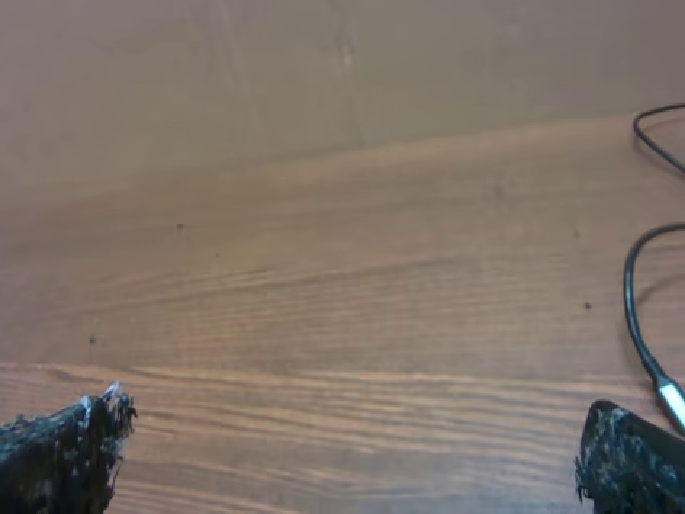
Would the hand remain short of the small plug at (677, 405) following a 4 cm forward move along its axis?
Yes
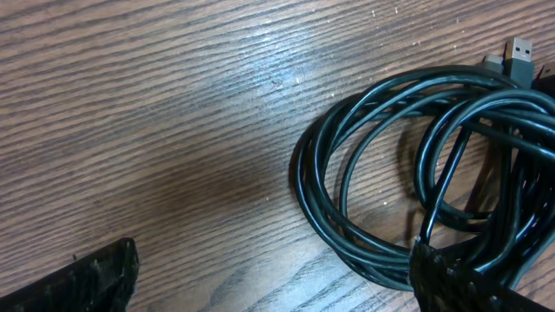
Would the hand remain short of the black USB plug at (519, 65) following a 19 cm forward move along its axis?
No
